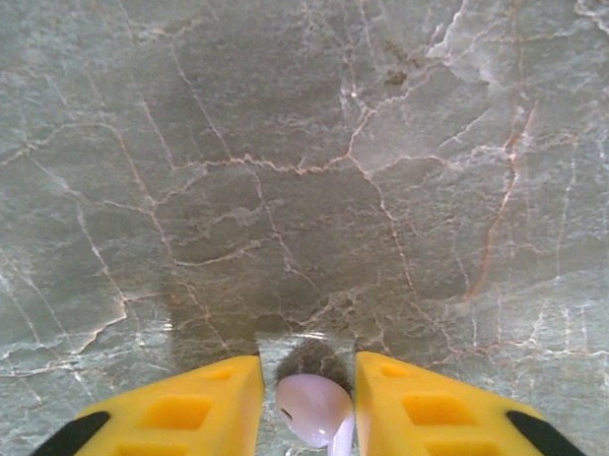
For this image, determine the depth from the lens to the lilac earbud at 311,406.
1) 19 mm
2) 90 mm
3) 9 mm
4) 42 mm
2)
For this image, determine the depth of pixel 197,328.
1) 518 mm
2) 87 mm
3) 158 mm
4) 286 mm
2)
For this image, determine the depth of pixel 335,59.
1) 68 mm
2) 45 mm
1)
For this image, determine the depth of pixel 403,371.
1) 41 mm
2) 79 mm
2)
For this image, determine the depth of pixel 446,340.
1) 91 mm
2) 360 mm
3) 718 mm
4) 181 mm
1)
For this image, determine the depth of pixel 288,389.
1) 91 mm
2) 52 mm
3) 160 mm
1)
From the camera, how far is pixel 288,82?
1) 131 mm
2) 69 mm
2)
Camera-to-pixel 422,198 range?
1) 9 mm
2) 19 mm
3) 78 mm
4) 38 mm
3)
